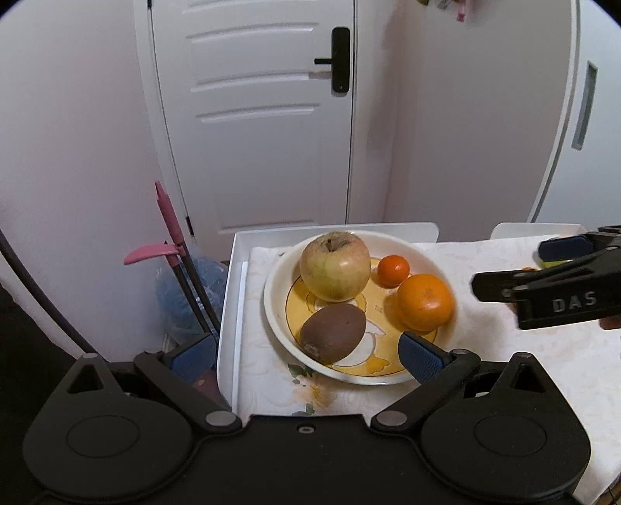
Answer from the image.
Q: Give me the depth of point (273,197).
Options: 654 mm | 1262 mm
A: 1262 mm
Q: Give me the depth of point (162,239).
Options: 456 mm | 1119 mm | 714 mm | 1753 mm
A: 1119 mm
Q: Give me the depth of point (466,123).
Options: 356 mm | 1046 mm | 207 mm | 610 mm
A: 610 mm
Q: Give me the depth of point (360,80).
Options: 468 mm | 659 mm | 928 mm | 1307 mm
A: 928 mm
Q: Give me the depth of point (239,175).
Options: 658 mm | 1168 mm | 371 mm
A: 1168 mm
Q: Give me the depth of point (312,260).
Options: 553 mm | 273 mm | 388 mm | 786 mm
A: 273 mm
